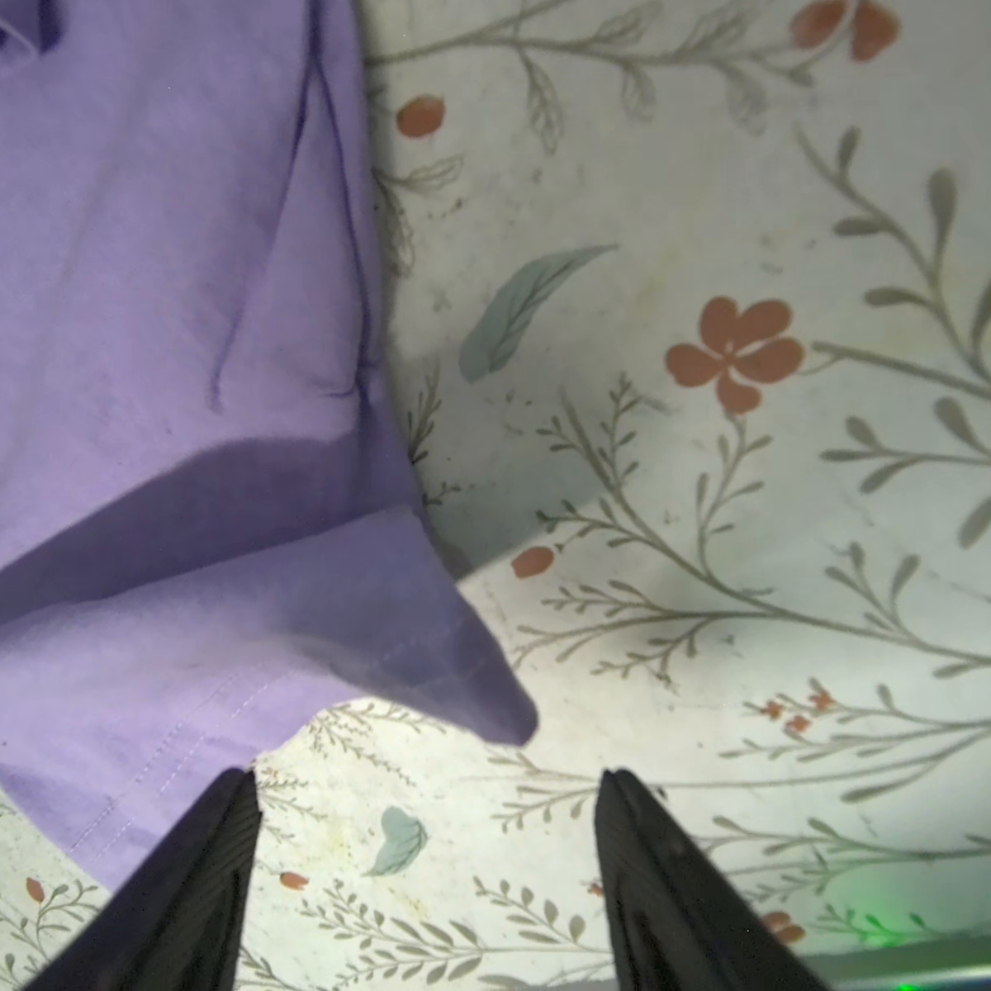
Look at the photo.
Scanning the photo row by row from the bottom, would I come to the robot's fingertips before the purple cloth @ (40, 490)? Yes.
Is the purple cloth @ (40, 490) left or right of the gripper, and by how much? 0.089 m to the left.
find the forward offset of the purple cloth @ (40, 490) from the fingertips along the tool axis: 0.055 m.
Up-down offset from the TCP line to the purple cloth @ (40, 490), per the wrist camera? 0.028 m up.
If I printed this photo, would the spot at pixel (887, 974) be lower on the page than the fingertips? Yes.
